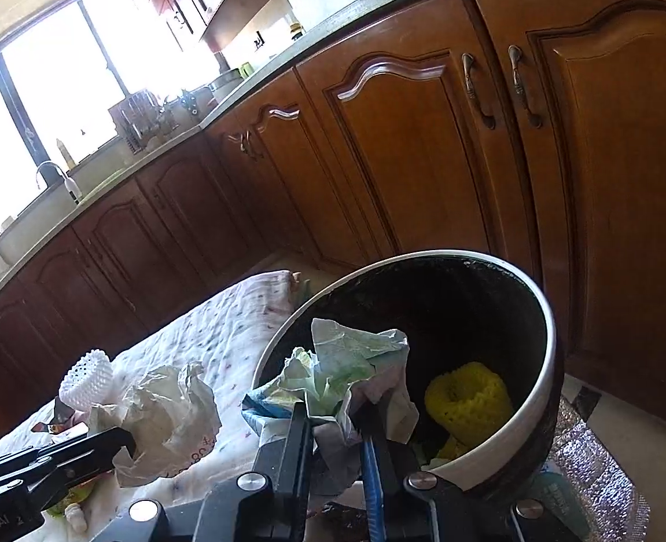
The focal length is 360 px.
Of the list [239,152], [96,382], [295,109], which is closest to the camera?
[96,382]

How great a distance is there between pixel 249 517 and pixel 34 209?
7.023 ft

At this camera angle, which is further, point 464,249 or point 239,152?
point 239,152

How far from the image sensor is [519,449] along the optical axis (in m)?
0.141

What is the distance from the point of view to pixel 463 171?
21.28 inches

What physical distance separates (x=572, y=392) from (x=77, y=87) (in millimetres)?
2612

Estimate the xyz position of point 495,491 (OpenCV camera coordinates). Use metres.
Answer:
(0.084, 0.109, 0.143)

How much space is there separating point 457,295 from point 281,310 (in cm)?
20.1

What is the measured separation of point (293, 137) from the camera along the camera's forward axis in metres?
0.897

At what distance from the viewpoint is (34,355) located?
114.9cm

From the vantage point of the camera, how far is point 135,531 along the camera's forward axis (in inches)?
1.99

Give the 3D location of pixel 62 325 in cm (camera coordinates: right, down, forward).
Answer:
(-118.6, 19.4, 122.3)

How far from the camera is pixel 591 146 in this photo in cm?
33.9

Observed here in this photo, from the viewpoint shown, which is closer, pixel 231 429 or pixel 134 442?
pixel 134 442

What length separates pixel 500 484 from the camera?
0.142 metres

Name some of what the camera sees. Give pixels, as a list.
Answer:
- foam net (469, 402)

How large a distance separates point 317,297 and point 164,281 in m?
1.374

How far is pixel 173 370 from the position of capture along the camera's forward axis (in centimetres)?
16.0
